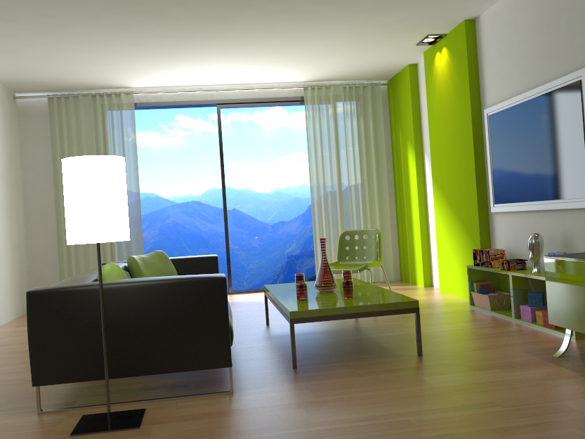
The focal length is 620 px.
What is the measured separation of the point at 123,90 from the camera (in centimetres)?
770

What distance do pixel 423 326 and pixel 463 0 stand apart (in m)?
2.73

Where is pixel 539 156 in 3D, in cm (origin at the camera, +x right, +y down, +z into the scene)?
(189, -48, 476)

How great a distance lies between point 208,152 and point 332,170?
6.56 metres

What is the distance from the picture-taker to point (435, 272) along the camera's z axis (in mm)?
7222

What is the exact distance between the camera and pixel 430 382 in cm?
325

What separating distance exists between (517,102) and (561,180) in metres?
0.88

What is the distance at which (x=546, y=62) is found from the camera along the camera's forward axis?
4.64m

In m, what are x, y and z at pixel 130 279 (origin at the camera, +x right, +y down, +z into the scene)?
(-0.86, 0.32, 3.30)

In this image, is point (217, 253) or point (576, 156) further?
point (217, 253)

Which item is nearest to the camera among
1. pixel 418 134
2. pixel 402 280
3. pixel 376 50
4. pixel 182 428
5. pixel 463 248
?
pixel 182 428

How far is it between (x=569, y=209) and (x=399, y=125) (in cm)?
358

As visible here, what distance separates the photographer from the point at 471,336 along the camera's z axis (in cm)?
433

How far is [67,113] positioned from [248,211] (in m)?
6.89

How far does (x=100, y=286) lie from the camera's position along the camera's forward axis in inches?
115

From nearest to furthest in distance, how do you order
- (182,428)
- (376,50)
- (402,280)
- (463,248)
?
(182,428), (463,248), (376,50), (402,280)

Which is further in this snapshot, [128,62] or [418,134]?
[418,134]

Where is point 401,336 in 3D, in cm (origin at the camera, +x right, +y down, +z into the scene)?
(79, 85, 450)

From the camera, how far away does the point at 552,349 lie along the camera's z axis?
3799 millimetres

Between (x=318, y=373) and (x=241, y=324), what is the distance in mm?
2033

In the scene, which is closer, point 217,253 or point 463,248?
point 463,248

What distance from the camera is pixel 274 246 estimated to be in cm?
1417

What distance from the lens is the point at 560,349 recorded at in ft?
12.0
